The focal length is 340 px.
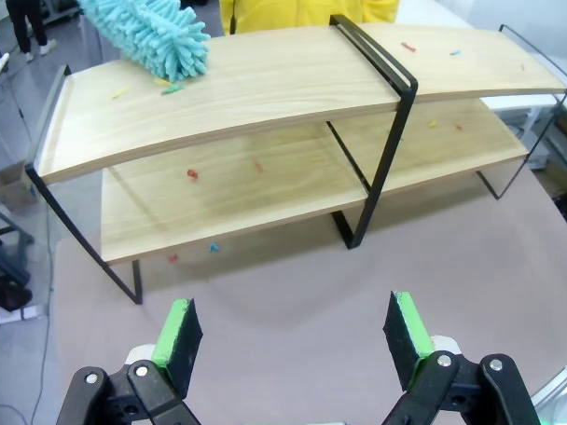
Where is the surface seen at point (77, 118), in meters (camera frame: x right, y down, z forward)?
(-0.235, -0.107, 0.328)

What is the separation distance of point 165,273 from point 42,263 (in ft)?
3.97

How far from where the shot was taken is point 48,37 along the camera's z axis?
2730 mm

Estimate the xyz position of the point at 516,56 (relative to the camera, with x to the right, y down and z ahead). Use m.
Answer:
(0.421, -0.283, 0.463)

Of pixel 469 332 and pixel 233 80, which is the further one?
pixel 469 332

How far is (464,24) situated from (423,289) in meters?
1.41

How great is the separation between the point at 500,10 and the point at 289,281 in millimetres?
1880

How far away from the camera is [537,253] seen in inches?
24.42

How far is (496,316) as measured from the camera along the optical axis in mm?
544

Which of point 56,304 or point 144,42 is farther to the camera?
point 56,304

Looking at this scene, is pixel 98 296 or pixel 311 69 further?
pixel 98 296

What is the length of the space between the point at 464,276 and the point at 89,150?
65.4cm

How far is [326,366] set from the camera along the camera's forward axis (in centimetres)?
50.4

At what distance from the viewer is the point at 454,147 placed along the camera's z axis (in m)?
0.56

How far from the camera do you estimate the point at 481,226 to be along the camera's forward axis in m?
0.66

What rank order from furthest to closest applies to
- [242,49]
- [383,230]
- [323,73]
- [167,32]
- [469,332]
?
1. [383,230]
2. [469,332]
3. [242,49]
4. [323,73]
5. [167,32]

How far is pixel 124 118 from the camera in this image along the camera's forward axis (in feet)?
1.06

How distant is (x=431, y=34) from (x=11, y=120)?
2761 millimetres

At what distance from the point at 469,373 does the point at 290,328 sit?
0.48m

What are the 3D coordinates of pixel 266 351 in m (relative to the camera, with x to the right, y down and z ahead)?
(-0.028, 0.225, 0.516)

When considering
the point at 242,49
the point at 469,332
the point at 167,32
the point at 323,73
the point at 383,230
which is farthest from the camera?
the point at 383,230

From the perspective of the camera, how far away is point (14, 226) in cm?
129.5

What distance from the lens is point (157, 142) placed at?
11.89 inches
